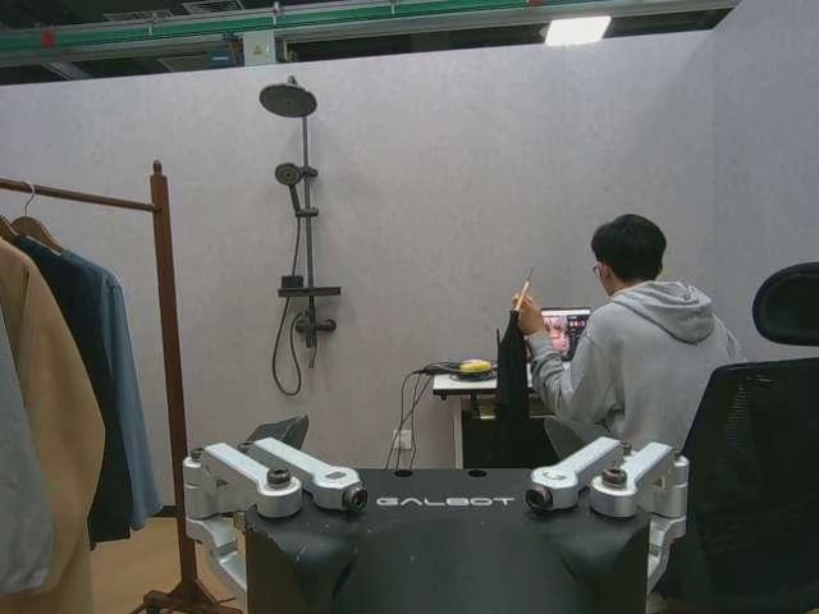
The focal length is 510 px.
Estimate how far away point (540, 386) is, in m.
1.434
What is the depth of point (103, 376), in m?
1.107
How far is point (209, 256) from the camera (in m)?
2.437
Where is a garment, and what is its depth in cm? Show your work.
Pixel: (146, 502)
Edge pixels: (90, 262), (153, 514)
Span in the image = √((153 - 90)² + (514 - 262)²) = 260 px
True span ≈ 63.1 cm
Depth = focal length · true span / span in the image = 510 · 63.1 / 260 = 123.8 cm
